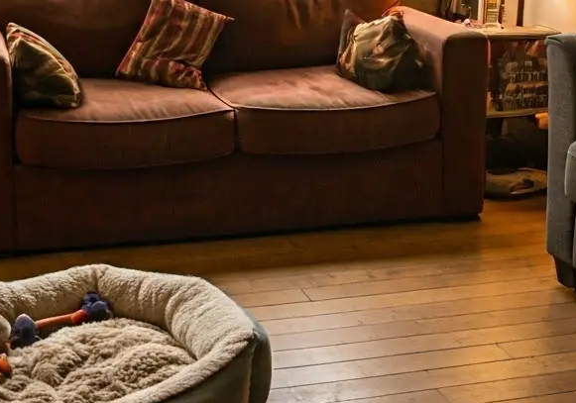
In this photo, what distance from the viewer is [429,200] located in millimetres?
4154

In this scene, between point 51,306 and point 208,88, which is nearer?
point 51,306

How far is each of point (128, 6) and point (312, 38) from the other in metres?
0.72

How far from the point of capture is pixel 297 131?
391cm

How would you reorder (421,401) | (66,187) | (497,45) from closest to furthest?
(421,401) < (66,187) < (497,45)

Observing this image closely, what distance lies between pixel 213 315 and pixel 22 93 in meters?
1.38

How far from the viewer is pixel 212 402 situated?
8.17ft

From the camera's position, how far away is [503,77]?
459 cm

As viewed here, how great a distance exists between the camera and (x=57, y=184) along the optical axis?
3810 mm

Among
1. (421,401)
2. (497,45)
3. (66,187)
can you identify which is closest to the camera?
(421,401)

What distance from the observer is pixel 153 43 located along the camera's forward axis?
4.28 m

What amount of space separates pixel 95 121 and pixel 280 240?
0.75 meters

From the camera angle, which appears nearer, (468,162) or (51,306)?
(51,306)

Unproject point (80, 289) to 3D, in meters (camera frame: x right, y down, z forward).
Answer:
(-0.54, 0.23, 3.11)

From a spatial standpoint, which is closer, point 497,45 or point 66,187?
point 66,187

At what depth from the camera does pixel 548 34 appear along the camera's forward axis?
14.7 feet

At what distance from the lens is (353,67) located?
4233mm

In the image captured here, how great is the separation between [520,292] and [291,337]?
76 centimetres

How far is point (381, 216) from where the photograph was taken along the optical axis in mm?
4128

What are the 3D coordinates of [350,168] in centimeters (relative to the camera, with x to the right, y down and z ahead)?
(21, -11, 404)

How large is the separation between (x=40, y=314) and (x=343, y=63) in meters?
1.73

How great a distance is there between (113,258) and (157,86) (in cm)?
68

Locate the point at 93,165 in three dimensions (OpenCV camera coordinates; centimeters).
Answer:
(-62, -11, 377)
